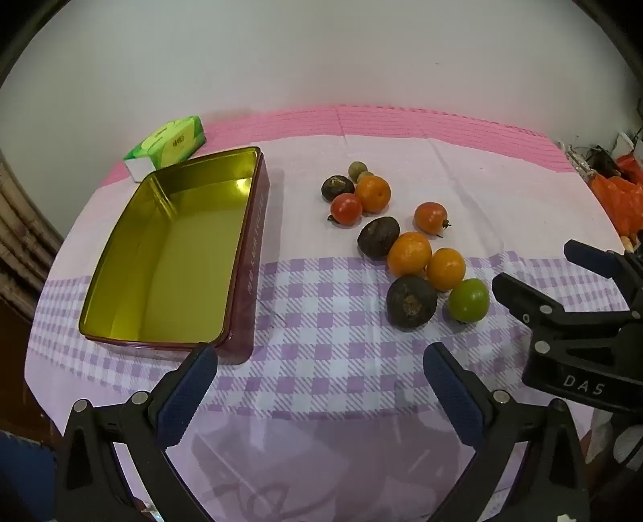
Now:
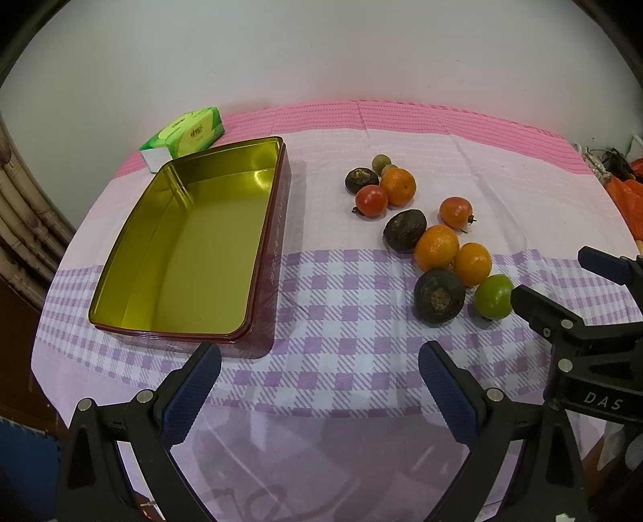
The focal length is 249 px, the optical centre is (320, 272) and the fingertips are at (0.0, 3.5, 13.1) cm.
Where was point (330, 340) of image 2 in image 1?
[306, 346]
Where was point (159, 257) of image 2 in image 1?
[144, 267]
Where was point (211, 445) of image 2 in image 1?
[201, 449]
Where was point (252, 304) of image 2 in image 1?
[230, 313]
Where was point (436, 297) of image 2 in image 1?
[408, 303]
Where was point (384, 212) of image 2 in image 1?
[359, 219]
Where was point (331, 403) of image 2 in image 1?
[309, 406]
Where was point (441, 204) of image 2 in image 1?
[415, 210]
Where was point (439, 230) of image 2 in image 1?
[410, 237]
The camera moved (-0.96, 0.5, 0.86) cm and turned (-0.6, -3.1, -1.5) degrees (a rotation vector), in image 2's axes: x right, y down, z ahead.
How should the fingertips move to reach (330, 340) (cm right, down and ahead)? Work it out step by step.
Same point in image 1: (306, 346)
Lens distortion: too large to triangulate
Depth ≈ 18.7 cm
Right of the camera = (x - centre x) * depth / focal length = (330 - 320) * 18.7 / 249 = 0.8 cm
Down from the camera = (y - centre y) * depth / focal length = (340 - 272) * 18.7 / 249 = 5.1 cm
From the fingertips = (right, down, depth) - fingertips = (0.8, 5.1, 18.7) - (0.0, 3.5, 13.1) = (0.8, 1.6, 5.6) cm
Between the fingers? no
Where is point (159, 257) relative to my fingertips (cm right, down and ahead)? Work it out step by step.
Same point in image 1: (144, 267)
Lens distortion: too large to triangulate
Depth ≈ 25.1 cm
Right of the camera ≈ -19.1 cm
Down from the camera ≈ -1.8 cm
From the fingertips = (right, down, depth) - fingertips = (-19.1, -1.8, 25.1) - (0.0, 3.5, 13.1) = (-19.1, -5.3, 12.0) cm
Between the fingers? no
